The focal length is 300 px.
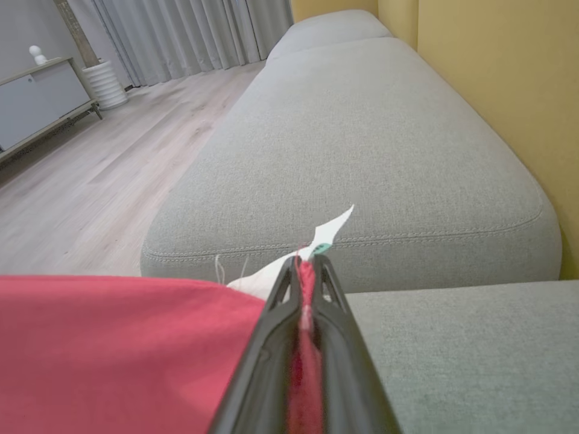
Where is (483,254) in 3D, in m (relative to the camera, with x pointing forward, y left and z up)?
(0.311, -0.211, -0.040)

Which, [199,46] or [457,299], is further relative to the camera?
[199,46]

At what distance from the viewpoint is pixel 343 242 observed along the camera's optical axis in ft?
1.112

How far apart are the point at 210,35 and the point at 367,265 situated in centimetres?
337.1

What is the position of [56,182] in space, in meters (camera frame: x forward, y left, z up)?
(1.667, 1.268, 0.188)

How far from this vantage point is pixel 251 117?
649 millimetres

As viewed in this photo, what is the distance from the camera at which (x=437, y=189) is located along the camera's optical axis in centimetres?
34.7

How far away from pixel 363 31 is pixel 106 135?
184.0cm

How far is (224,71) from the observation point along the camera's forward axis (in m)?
3.118

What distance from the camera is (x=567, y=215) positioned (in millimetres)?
333

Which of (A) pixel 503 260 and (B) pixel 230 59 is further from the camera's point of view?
(B) pixel 230 59

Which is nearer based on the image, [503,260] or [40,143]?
[503,260]

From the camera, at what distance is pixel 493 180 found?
34.9cm

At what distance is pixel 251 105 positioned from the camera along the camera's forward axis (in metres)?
0.730

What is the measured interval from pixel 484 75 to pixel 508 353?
55.4 centimetres

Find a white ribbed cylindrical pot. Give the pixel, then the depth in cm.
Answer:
(105,84), 268.9 cm

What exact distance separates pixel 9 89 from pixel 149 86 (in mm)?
1576

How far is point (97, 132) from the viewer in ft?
7.458
